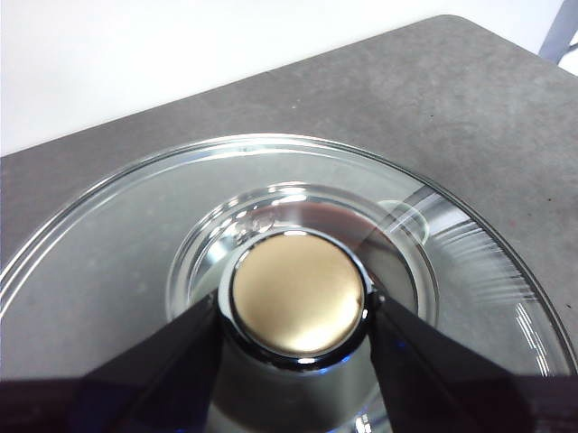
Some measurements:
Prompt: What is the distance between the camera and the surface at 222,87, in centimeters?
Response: 83.4 centimeters

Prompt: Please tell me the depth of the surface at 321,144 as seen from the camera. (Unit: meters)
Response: 0.220 meters

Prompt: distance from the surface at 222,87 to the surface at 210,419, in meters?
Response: 0.796 meters

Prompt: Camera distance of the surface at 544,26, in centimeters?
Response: 132.5 centimeters

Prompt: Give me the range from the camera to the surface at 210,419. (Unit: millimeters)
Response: 116 millimeters

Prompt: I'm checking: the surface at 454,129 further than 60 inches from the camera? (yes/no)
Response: no

